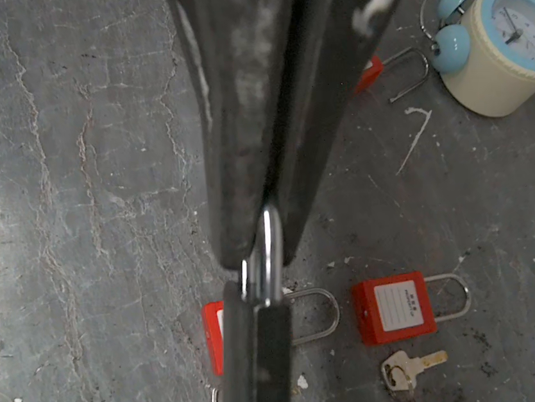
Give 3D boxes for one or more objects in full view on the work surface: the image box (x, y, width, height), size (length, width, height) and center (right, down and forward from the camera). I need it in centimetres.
red padlock: [352, 271, 119, 74]; [7.1, 3.8, 2.0]; [9.3, 6.7, 29.1] cm

